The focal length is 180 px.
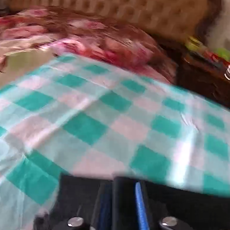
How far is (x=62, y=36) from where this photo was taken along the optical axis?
0.836 metres

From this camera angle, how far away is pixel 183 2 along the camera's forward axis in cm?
108.5

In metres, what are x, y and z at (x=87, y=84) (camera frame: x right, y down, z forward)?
(-0.064, -0.071, 0.415)

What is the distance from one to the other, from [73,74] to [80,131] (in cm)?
21.7

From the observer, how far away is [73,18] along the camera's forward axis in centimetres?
114.0

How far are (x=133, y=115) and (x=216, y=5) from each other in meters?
1.256

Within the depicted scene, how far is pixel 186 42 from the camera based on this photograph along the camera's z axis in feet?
3.980

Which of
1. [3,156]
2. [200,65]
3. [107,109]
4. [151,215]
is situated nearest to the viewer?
[151,215]

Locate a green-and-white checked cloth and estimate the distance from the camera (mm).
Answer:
[94,114], 328 mm

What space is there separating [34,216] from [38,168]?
0.065m

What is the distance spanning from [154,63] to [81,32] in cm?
45.4

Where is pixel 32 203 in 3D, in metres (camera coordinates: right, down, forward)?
(-0.093, 0.093, 0.169)

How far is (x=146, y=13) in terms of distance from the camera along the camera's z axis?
122.6 centimetres

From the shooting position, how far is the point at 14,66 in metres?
0.446

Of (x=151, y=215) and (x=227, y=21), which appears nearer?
(x=151, y=215)

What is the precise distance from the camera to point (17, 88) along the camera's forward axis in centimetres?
35.4

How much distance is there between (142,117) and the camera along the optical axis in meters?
0.361

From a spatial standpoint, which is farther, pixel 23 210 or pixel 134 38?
pixel 134 38
